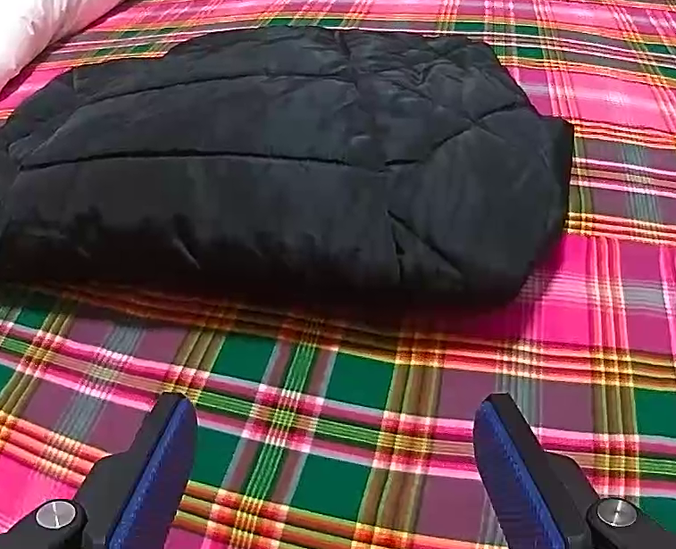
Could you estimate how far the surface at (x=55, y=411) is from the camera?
34cm
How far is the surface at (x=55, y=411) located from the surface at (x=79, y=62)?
63cm
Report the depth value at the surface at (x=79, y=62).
75cm
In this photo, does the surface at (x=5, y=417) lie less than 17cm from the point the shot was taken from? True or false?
false
